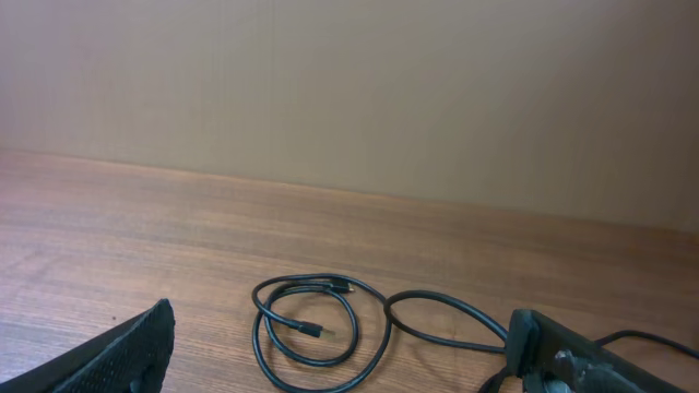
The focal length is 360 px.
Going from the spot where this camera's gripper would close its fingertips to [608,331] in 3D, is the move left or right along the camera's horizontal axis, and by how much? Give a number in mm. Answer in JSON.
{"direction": "right", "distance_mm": 274}

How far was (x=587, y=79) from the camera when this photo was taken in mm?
521

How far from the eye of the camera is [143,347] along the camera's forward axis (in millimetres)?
80

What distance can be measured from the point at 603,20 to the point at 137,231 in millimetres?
700

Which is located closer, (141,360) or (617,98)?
(141,360)

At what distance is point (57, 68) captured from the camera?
0.622m

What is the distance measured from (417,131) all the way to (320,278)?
1.010 ft

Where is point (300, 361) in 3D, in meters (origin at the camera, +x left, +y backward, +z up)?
(0.038, -0.300, -0.141)

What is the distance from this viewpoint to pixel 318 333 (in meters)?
0.301

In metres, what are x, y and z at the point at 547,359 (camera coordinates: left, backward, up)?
(-0.046, -0.080, -0.038)

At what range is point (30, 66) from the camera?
62.6 cm

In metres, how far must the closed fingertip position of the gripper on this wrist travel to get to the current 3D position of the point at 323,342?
0.251

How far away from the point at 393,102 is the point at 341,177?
0.160 metres

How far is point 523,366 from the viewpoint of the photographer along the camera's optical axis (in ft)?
0.297

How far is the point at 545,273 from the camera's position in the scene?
1.488 ft

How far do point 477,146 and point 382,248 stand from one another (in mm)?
250

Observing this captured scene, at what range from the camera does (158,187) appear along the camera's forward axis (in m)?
0.592

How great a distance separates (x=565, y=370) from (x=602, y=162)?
62.1 centimetres

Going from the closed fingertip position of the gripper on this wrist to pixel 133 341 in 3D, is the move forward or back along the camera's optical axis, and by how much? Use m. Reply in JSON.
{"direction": "back", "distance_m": 0.019}

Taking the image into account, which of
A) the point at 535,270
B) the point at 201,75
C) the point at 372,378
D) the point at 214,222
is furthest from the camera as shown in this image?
the point at 201,75

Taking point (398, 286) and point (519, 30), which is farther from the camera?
point (519, 30)

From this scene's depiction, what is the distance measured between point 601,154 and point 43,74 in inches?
38.09

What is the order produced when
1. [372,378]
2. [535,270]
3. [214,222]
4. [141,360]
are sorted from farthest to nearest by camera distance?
[214,222], [535,270], [372,378], [141,360]

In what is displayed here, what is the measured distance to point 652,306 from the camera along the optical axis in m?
0.409

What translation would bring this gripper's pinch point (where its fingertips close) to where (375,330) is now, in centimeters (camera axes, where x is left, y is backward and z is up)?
(-2.8, -24.8, -9.6)

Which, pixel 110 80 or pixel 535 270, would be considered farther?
pixel 110 80

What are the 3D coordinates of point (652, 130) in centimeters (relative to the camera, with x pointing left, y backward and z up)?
(-47.0, -53.8, 10.0)
